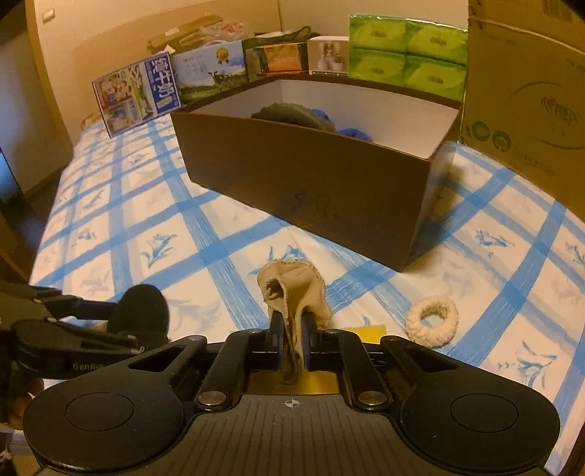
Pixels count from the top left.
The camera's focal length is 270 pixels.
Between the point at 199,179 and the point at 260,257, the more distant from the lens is the point at 199,179.
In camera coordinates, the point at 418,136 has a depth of 0.363 m.
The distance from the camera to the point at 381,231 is 0.230 m.
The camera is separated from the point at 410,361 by 0.072 m.
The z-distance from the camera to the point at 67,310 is 0.177 m.
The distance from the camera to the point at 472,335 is 0.189 m.
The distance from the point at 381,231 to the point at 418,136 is 0.239 m.
